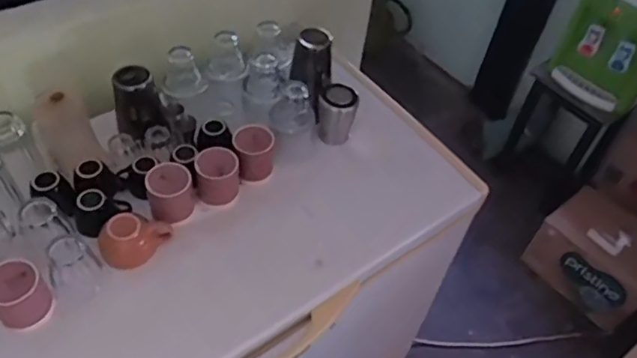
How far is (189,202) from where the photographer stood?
90.6 centimetres

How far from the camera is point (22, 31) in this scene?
93.5 centimetres

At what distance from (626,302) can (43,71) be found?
5.451 ft

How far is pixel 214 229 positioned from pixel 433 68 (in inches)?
81.38

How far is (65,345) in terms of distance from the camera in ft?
2.583

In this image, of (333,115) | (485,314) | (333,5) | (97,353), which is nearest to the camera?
(97,353)

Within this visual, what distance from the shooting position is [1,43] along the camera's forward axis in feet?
3.024

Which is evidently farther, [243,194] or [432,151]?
[432,151]

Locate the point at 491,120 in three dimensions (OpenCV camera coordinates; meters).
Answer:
(0.788, -0.267, 2.550)

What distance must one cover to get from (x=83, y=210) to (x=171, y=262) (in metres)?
0.154

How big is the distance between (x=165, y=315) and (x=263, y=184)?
10.28 inches

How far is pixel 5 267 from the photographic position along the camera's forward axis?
0.747 metres

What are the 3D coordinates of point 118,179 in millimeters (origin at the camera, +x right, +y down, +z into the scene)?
(-331, 1, 930)

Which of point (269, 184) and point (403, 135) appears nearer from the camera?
point (269, 184)

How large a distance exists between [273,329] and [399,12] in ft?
7.279

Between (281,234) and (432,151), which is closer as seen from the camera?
(281,234)

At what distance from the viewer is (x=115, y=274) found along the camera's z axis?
2.698 ft

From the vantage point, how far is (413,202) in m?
1.036

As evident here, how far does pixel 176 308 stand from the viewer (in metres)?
0.852

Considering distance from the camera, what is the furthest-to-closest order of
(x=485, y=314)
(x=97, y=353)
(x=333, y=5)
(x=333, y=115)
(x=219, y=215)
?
(x=485, y=314), (x=333, y=5), (x=333, y=115), (x=219, y=215), (x=97, y=353)

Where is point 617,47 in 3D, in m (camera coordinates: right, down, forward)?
(0.896, -0.393, 1.679)

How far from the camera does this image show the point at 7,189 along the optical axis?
0.837 meters

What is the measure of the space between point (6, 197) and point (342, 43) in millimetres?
977
